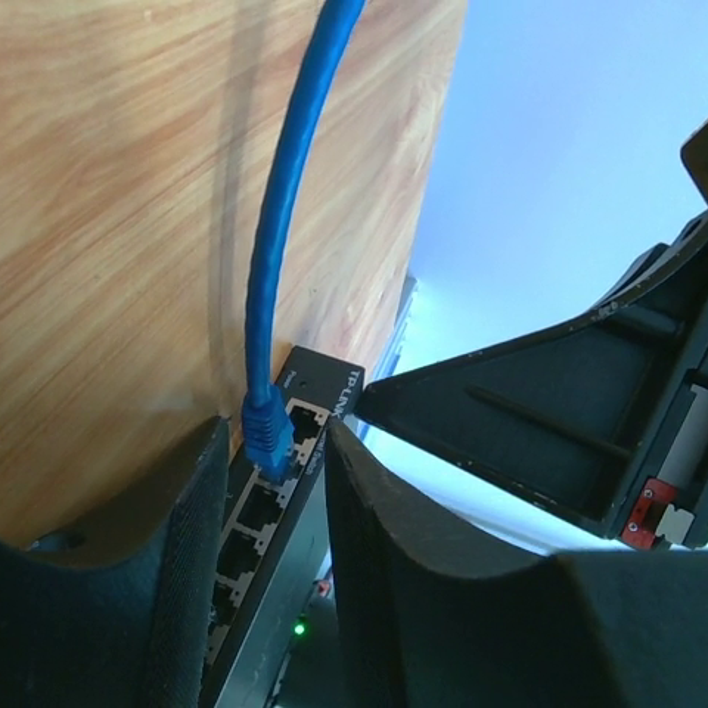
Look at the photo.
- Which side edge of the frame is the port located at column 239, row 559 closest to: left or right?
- Left
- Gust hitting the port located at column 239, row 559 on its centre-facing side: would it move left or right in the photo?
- Left
